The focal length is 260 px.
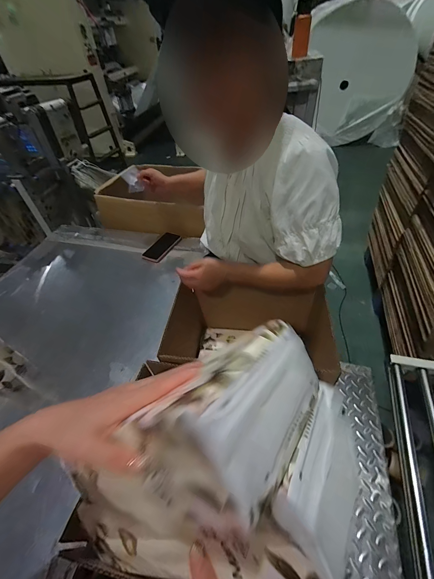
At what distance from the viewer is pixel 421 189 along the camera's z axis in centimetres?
115.7

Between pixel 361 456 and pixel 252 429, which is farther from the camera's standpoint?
pixel 361 456

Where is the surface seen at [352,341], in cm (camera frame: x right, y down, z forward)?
(89.7, 34.6, 169.6)

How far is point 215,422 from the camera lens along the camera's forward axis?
0.533ft

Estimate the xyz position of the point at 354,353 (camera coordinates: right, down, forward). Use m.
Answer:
(0.898, 0.415, 1.673)

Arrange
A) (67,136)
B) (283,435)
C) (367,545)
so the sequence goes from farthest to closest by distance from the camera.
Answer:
1. (67,136)
2. (367,545)
3. (283,435)

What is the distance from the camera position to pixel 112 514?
32.2 cm

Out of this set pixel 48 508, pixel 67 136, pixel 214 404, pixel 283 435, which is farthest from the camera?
pixel 67 136

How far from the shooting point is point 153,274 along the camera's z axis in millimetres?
873

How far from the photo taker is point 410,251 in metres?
1.201

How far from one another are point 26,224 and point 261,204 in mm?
1617

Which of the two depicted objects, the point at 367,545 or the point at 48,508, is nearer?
the point at 48,508

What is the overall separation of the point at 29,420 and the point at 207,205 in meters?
0.584

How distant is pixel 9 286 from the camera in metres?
0.896

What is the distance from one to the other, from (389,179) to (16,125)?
1.923 meters

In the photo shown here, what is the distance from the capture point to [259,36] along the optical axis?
398 millimetres

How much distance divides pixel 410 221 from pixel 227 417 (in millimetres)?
1457

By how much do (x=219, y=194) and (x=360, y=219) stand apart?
177.1cm

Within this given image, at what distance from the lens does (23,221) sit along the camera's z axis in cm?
153.6

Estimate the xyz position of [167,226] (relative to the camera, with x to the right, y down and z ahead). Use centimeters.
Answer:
(-19.6, -25.0, 102.3)

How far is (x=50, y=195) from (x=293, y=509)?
182.5 centimetres

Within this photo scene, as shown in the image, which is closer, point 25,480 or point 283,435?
point 283,435

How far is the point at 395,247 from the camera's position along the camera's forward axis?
52.30 inches
